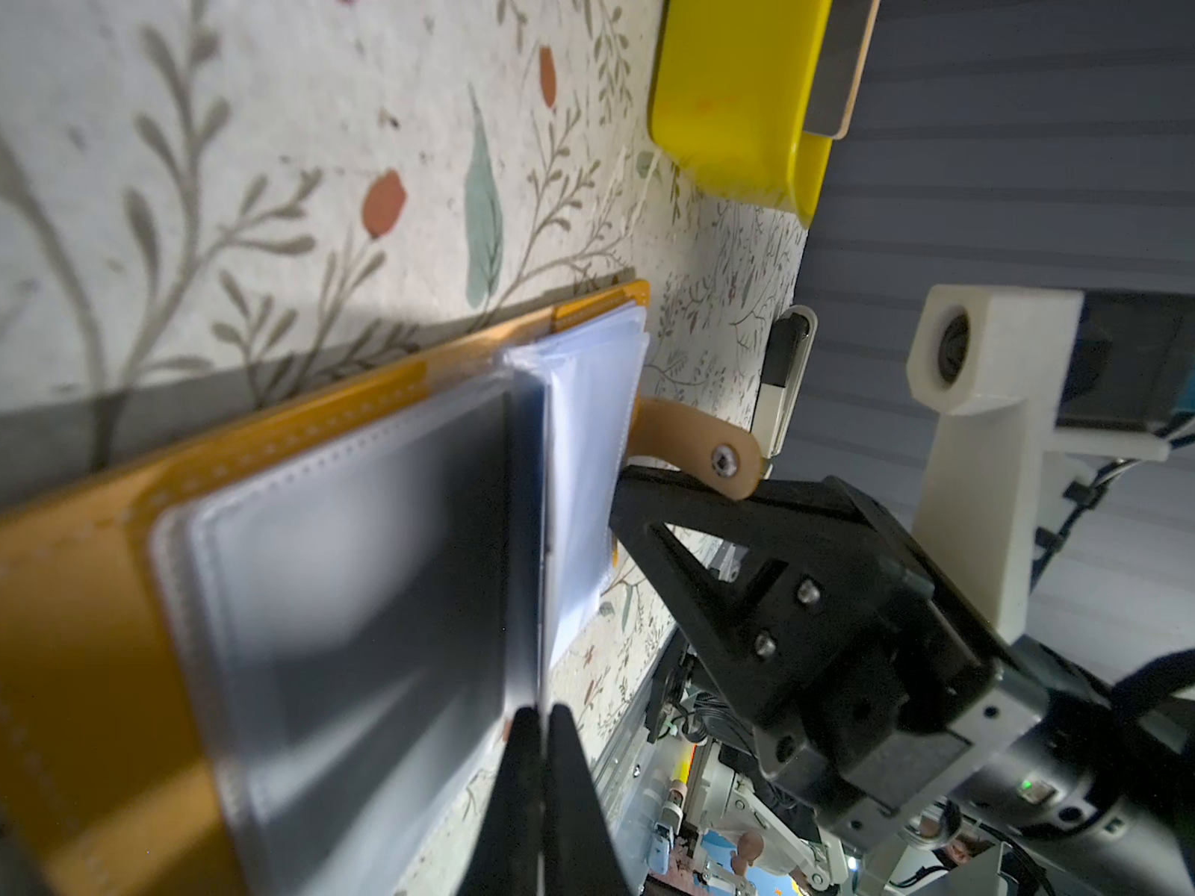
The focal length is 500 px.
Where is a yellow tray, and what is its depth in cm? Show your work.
Position in the image: (741, 48)
Opposite edges: (650, 113), (806, 113)
Apparent size = 806 - 650 = 156 px
Physical size: about 4.1 cm
Distance from the camera = focal length * physical size / apparent size = 500 * 4.1 / 156 = 13.1 cm
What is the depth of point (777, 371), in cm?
51.1
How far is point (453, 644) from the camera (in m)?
0.106
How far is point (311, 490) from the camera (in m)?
0.066
